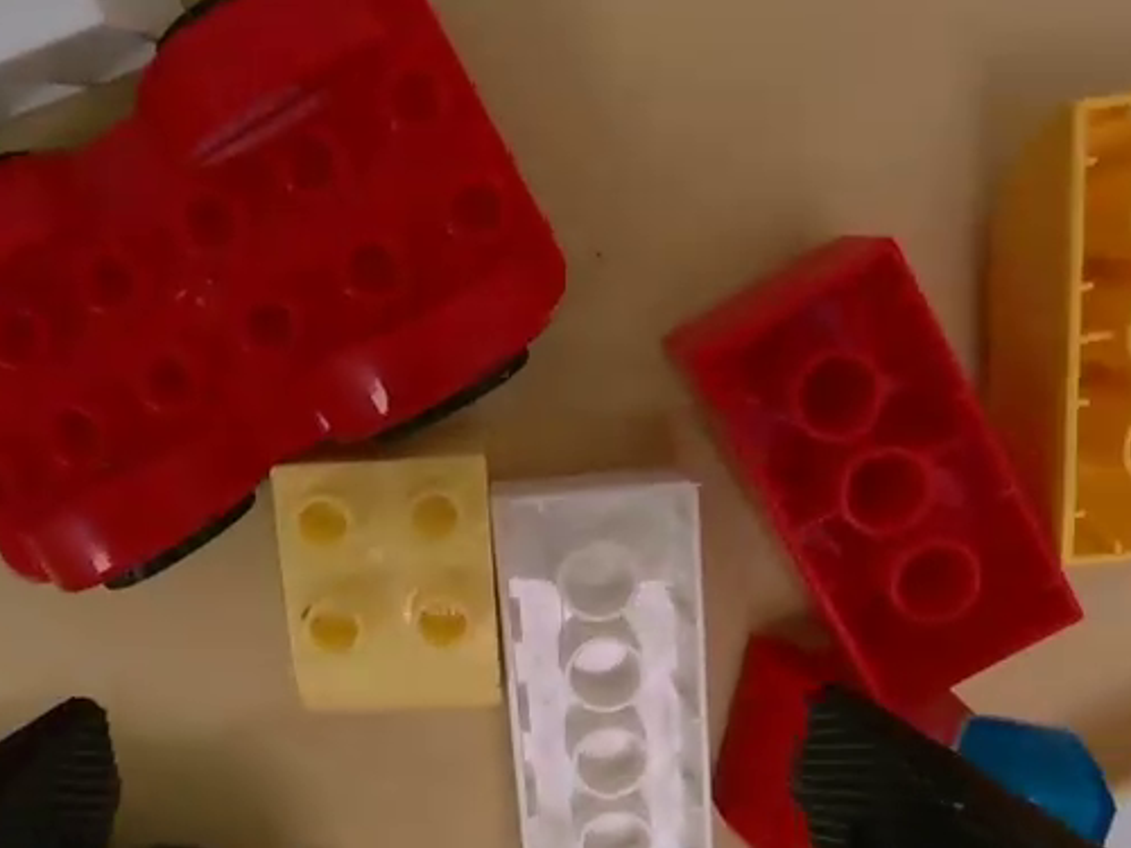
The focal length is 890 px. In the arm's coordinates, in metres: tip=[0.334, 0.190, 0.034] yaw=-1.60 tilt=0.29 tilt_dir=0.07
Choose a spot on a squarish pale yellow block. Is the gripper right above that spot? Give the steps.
Squarish pale yellow block: at (390, 584)
Spot straight below the gripper: (467, 610)
Error right in the picture ~ -0.012 m
Error up in the picture ~ 0.004 m
Picture right, in the arm's axes = (cos(yaw), sin(yaw)) = (cos(-1.60), sin(-1.60)) = (-0.029, -1.000)
Picture up, in the arm's axes = (-sin(yaw), cos(yaw)) = (1.000, -0.029)
Move = error right * picture right + error up * picture up = -0.012 * (-0.029, -1.000) + 0.004 * (1.000, -0.029) = (0.004, 0.012) m
Target = tip + move = (0.334, 0.190) + (0.004, 0.012) = (0.338, 0.202) m
Distance to move = sqrt(0.004**2 + 0.012**2) = 0.013 m
Lined up (within 0.02 m)? 0.013 < 0.02, so yes
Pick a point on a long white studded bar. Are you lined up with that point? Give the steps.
Long white studded bar: at (607, 708)
Spot straight below the gripper: (467, 610)
Error right in the picture ~ 0.023 m
Error up in the picture ~ -0.019 m
Picture right, in the arm's axes = (cos(yaw), sin(yaw)) = (cos(-1.60), sin(-1.60)) = (-0.029, -1.000)
Picture up, in the arm's axes = (-sin(yaw), cos(yaw)) = (1.000, -0.029)
Move = error right * picture right + error up * picture up = 0.023 * (-0.029, -1.000) + (-0.019) * (1.000, -0.029) = (-0.020, -0.022) m
Target = tip + move = (0.334, 0.190) + (-0.020, -0.022) = (0.314, 0.168) m
Distance to move = sqrt((-0.020)**2 + (-0.022)**2) = 0.030 m
Lined up (within 0.02 m)? 0.030 >= 0.02, so no
